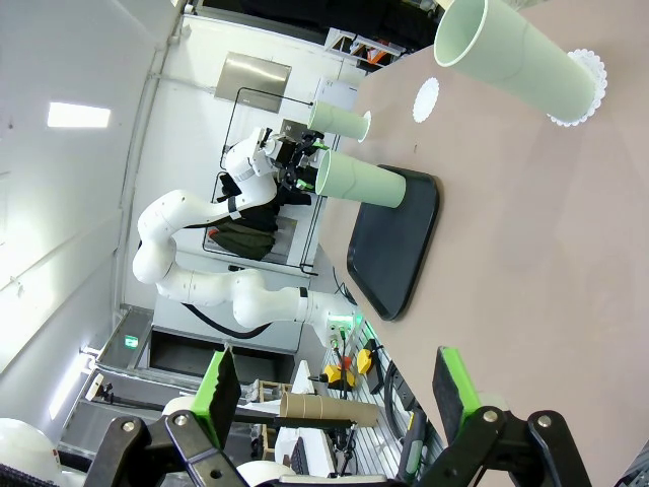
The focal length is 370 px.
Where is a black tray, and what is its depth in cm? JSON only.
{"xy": [390, 237], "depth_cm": 70.3}
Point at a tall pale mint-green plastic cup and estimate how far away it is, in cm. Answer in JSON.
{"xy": [485, 41], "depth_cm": 24.1}
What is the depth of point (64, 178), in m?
2.463
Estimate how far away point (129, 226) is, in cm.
421.0
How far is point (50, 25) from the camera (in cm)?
160.3
